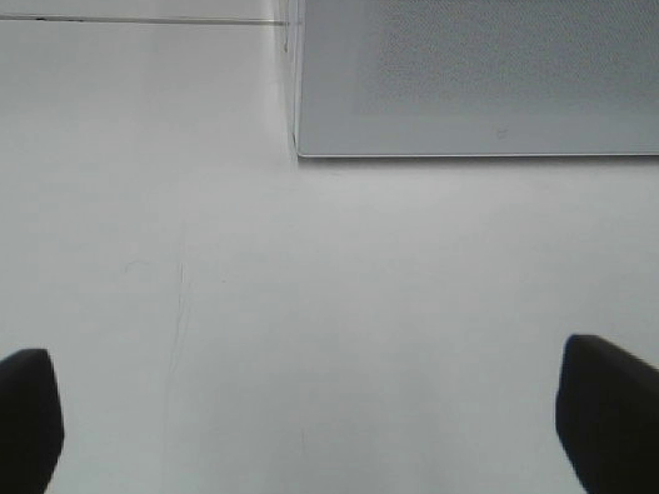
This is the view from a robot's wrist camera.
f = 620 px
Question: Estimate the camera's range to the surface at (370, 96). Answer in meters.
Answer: approximately 0.471 m

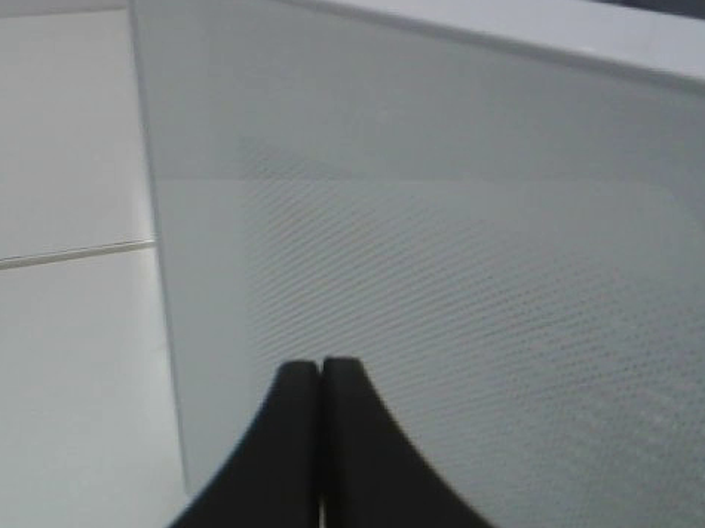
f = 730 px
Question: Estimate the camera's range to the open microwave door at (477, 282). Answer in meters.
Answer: approximately 0.177 m

